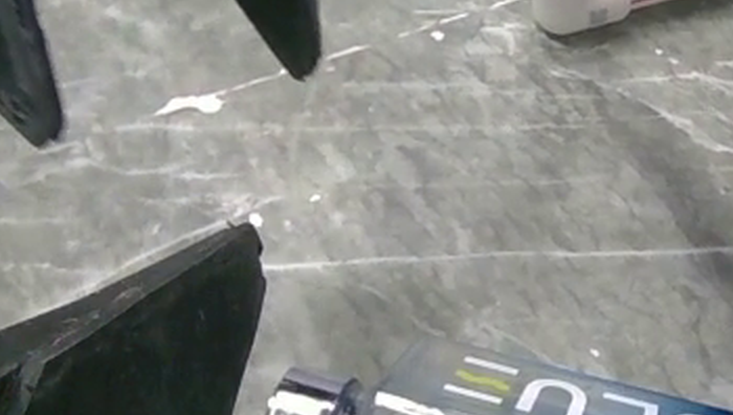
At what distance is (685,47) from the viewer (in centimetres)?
47.3

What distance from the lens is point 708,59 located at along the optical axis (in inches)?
18.32

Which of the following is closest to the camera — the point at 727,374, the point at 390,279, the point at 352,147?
the point at 727,374

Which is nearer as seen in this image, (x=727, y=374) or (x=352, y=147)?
(x=727, y=374)

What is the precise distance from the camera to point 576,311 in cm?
40.1

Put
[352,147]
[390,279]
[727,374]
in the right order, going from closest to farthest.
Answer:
1. [727,374]
2. [390,279]
3. [352,147]

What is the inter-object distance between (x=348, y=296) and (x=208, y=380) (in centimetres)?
28.7

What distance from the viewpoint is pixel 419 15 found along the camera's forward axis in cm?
51.1

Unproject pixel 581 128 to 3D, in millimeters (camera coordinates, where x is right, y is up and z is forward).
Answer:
(110, 40, 454)

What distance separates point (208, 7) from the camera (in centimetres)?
53.6

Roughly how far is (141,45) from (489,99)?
19.5 centimetres

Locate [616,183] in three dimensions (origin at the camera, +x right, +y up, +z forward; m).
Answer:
(0.122, 0.011, 0.433)

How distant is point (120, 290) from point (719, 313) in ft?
1.070

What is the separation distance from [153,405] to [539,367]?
208mm

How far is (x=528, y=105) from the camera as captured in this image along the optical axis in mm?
466

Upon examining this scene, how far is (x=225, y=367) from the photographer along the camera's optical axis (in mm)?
144

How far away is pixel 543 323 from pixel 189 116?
0.216 meters

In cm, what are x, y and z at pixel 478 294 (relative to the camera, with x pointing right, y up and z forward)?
(5.2, -3.9, 41.3)

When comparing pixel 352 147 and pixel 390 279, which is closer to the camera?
pixel 390 279

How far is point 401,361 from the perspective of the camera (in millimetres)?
304

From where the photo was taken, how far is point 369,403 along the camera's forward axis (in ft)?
0.935

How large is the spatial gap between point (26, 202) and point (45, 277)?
0.046m
